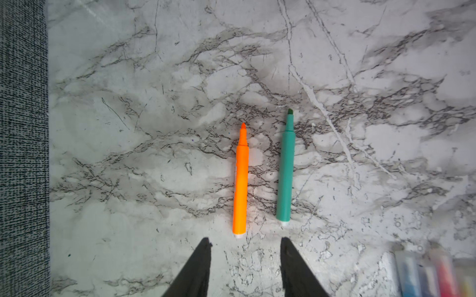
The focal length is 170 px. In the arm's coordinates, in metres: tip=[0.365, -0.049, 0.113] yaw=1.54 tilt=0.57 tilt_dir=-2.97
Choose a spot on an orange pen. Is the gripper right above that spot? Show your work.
Orange pen: pixel (240, 200)
Going straight down, the gripper lands at: (254, 204)
Error right in the picture ≈ -0.015 m
Error up in the picture ≈ 0.006 m
Picture right, in the arm's axes = (cos(yaw), sin(yaw)) = (cos(1.54), sin(1.54)) = (0.031, 1.000)
Picture up, in the arm's axes = (-sin(yaw), cos(yaw)) = (-1.000, 0.031)
Move = error right * picture right + error up * picture up = -0.015 * (0.031, 1.000) + 0.006 * (-1.000, 0.031) = (-0.006, -0.015) m
Target = tip + move = (0.365, -0.049) + (-0.006, -0.015) = (0.359, -0.064) m
Length of the move = sqrt((-0.006)^2 + (-0.015)^2) = 0.016 m
Lined up (within 0.02 m)? 0.016 < 0.02, so yes
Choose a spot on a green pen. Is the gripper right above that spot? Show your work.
Green pen: pixel (286, 164)
Going straight down, the gripper lands at: (254, 204)
Error right in the picture ≈ 0.037 m
Error up in the picture ≈ 0.044 m
Picture right, in the arm's axes = (cos(yaw), sin(yaw)) = (cos(1.54), sin(1.54)) = (0.031, 1.000)
Picture up, in the arm's axes = (-sin(yaw), cos(yaw)) = (-1.000, 0.031)
Move = error right * picture right + error up * picture up = 0.037 * (0.031, 1.000) + 0.044 * (-1.000, 0.031) = (-0.043, 0.038) m
Target = tip + move = (0.365, -0.049) + (-0.043, 0.038) = (0.322, -0.011) m
Length of the move = sqrt((-0.043)^2 + 0.038^2) = 0.057 m
Lined up (within 0.02 m)? 0.057 >= 0.02, so no
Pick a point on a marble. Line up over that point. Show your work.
Marble: pixel (164, 71)
Going straight down, the gripper lands at: (254, 204)
Error right in the picture ≈ -0.119 m
Error up in the picture ≈ 0.160 m
Picture right, in the arm's axes = (cos(yaw), sin(yaw)) = (cos(1.54), sin(1.54)) = (0.031, 1.000)
Picture up, in the arm's axes = (-sin(yaw), cos(yaw)) = (-1.000, 0.031)
Move = error right * picture right + error up * picture up = -0.119 * (0.031, 1.000) + 0.160 * (-1.000, 0.031) = (-0.164, -0.114) m
Target = tip + move = (0.365, -0.049) + (-0.164, -0.114) = (0.201, -0.163) m
Length of the move = sqrt((-0.164)^2 + (-0.114)^2) = 0.200 m
Already lined up (within 0.02 m)? 0.200 >= 0.02, so no
